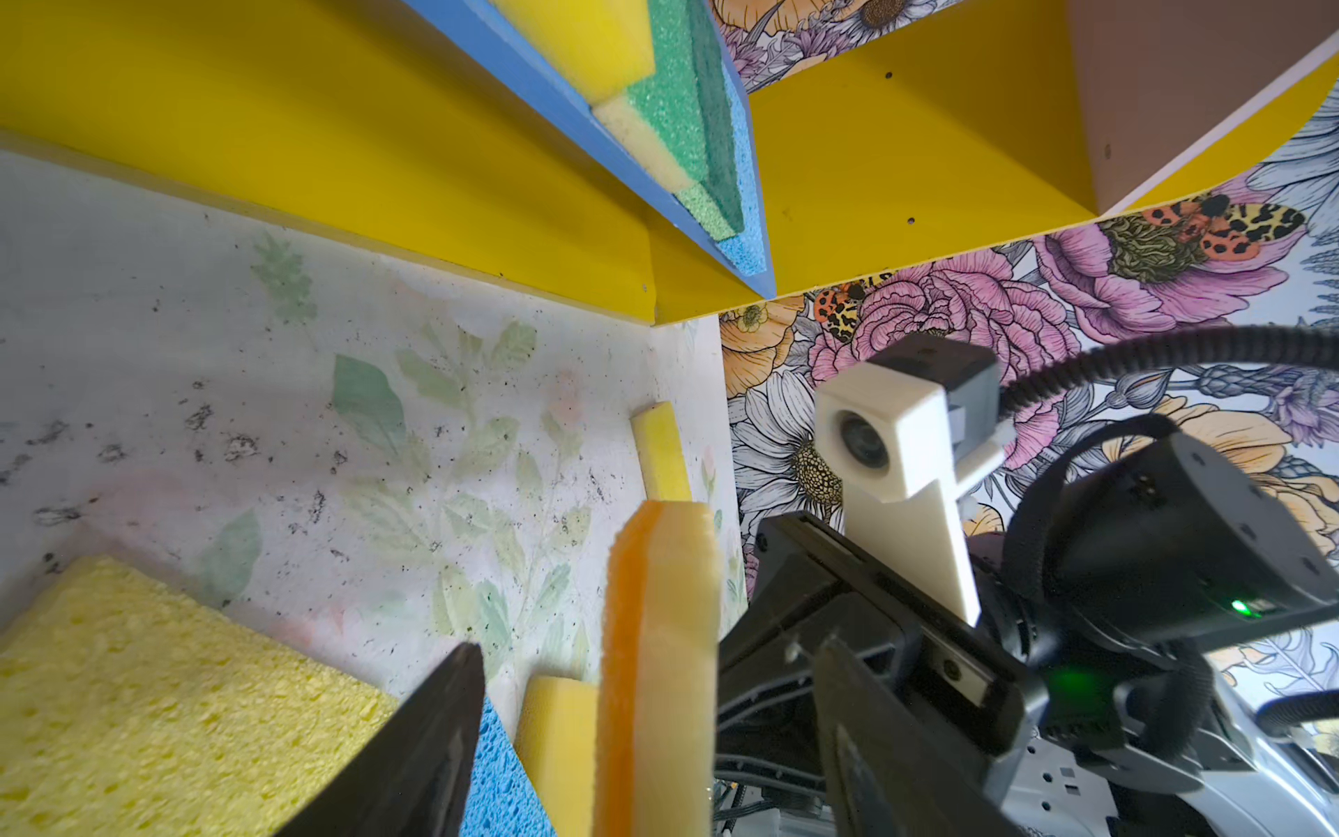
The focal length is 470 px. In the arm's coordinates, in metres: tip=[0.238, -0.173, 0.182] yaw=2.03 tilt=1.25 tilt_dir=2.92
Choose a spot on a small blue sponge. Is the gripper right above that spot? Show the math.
Small blue sponge: at (504, 809)
Where the gripper would land: (237, 645)
Offset right in the picture ≈ 0.128 m
Offset up in the picture ≈ -0.080 m
Picture right, in the arm's axes = (cos(yaw), sin(yaw)) = (cos(2.03), sin(2.03)) = (-0.443, 0.896)
Picture up, in the arm's axes = (-sin(yaw), cos(yaw)) = (-0.896, -0.443)
Move = offset right × picture right + offset up × picture up = 0.128 × (-0.443, 0.896) + (-0.080) × (-0.896, -0.443) = (0.015, 0.150) m
Target = tip + move = (0.238, -0.173) + (0.015, 0.150) = (0.253, -0.023) m
Length of the move = √(0.015² + 0.150²) = 0.151 m
Lined up (within 0.02 m)? 0.151 ≥ 0.02, so no
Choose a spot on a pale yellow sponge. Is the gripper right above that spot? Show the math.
Pale yellow sponge: at (174, 727)
Where the gripper would land: (237, 645)
Offset right in the picture ≈ -0.011 m
Offset up in the picture ≈ -0.022 m
Picture right, in the arm's axes = (cos(yaw), sin(yaw)) = (cos(2.03), sin(2.03)) = (-0.443, 0.896)
Picture up, in the arm's axes = (-sin(yaw), cos(yaw)) = (-0.896, -0.443)
Move = offset right × picture right + offset up × picture up = -0.011 × (-0.443, 0.896) + (-0.022) × (-0.896, -0.443) = (0.025, 0.000) m
Target = tip + move = (0.238, -0.173) + (0.025, 0.000) = (0.263, -0.173) m
Length of the move = √(0.025² + 0.000²) = 0.025 m
Lined up (within 0.02 m)? 0.025 ≥ 0.02, so no
